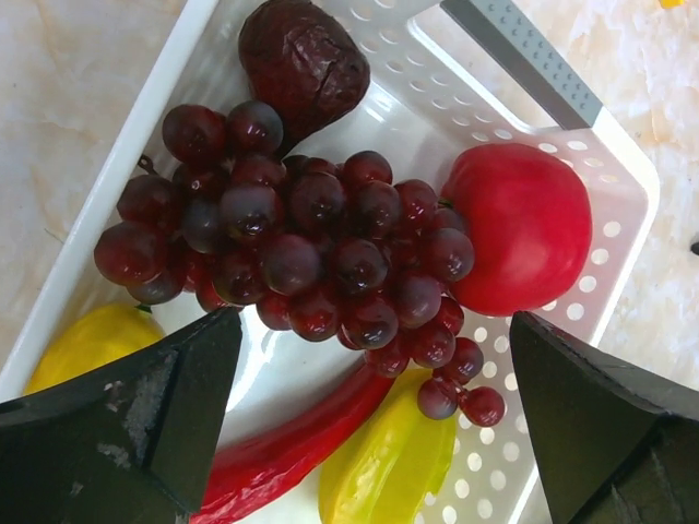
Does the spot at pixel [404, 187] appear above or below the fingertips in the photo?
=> Above
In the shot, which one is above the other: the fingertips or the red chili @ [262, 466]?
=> The fingertips
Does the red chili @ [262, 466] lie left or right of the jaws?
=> Left
